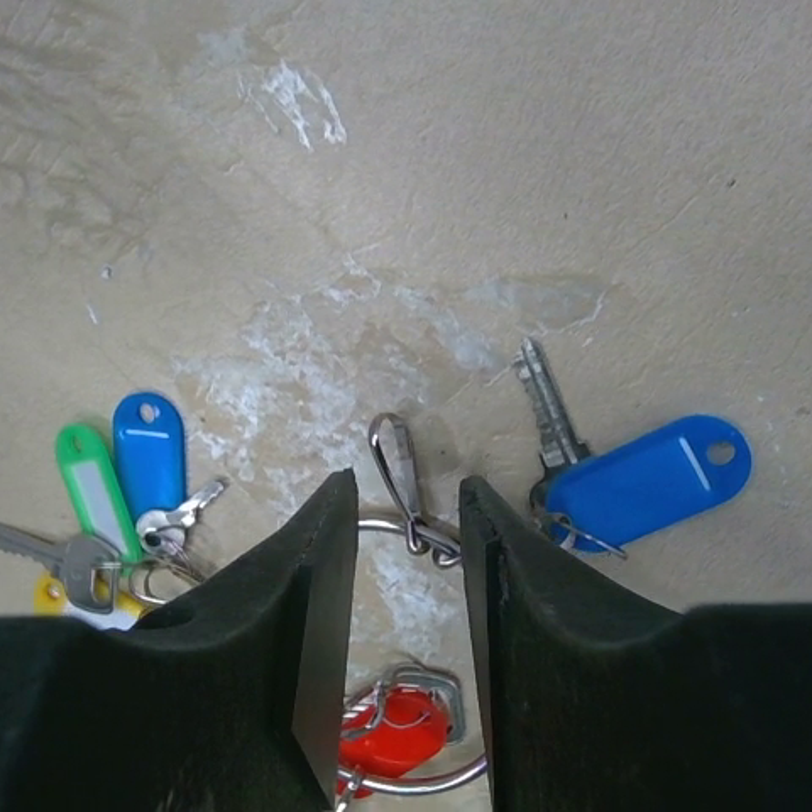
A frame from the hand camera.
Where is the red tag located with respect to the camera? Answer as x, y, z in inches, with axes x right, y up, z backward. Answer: [0.1, -3.6, -7.5]
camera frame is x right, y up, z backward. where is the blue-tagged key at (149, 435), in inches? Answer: [-2.9, -0.2, -7.5]
